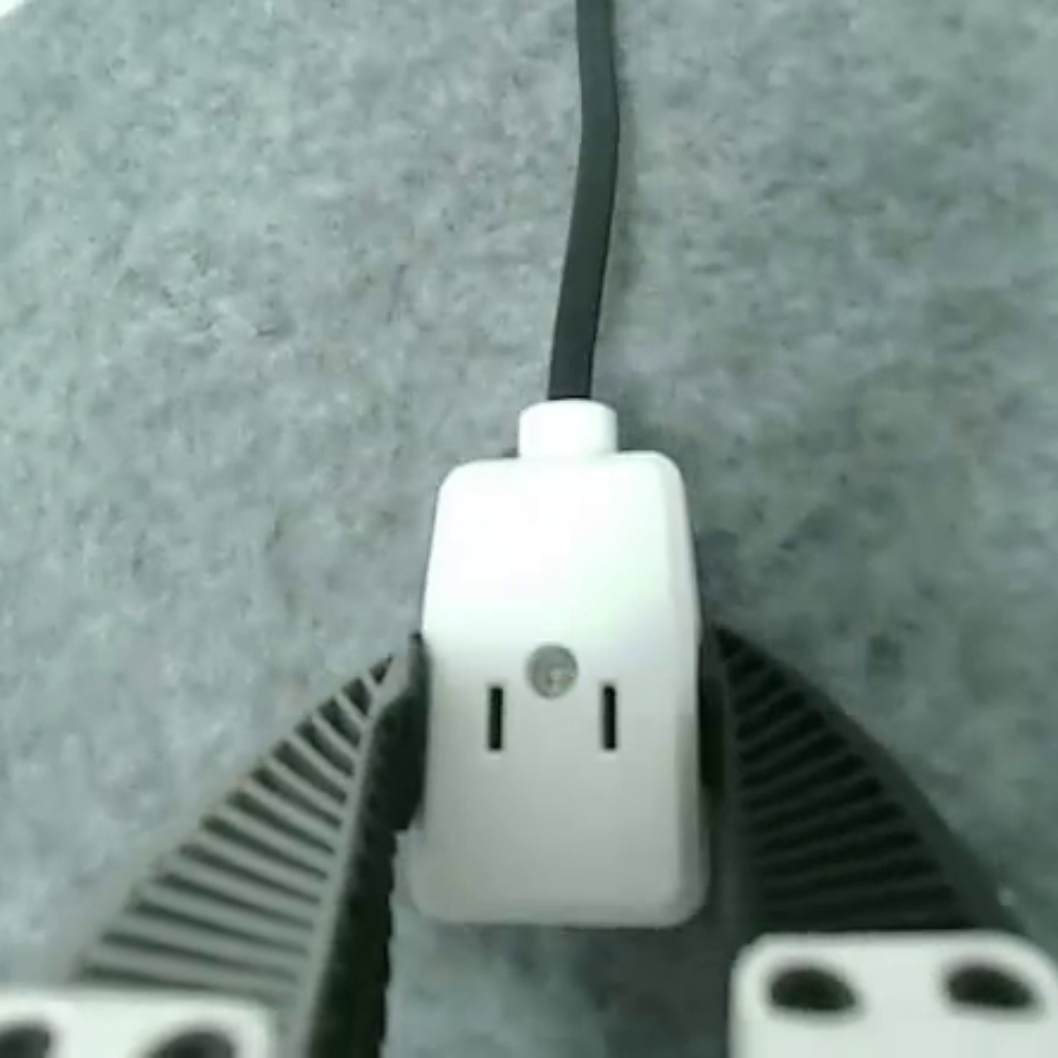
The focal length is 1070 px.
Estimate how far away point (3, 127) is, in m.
0.169
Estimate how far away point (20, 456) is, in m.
0.148
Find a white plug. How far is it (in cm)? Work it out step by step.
Position in the image: (527, 813)
Edge pixels: (556, 401), (556, 923)
Size in the image = 923 - 401 = 522 px
True size ≈ 5.3 cm
Depth = focal length · true size / size in the image = 1070 · 5.3 / 522 = 10.9 cm
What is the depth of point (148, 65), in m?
0.163
